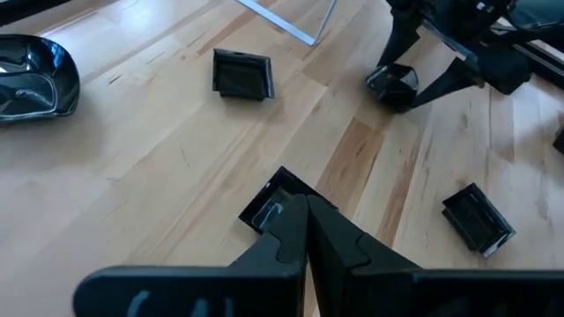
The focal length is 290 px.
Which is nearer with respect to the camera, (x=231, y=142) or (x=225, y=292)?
(x=225, y=292)

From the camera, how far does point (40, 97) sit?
223 mm

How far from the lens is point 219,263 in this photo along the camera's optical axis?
20.9 centimetres

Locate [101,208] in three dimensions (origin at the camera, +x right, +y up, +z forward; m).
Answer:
(-0.132, -0.034, 0.205)

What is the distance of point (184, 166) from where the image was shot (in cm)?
24.0

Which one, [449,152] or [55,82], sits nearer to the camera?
[55,82]

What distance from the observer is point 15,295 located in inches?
6.57

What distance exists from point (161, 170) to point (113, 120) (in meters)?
0.06

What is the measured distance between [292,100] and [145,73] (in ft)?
0.50

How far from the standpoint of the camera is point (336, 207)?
0.824ft

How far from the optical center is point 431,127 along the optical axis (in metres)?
0.37

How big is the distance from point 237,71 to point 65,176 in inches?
7.23

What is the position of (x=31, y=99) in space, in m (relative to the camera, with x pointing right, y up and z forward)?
(-0.197, 0.048, 0.221)

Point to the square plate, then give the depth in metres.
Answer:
(274, 198), 0.241 metres

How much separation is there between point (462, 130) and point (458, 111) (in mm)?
38

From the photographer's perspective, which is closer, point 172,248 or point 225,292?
point 225,292

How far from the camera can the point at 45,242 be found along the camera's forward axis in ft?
0.60

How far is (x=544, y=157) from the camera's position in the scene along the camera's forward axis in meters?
0.41
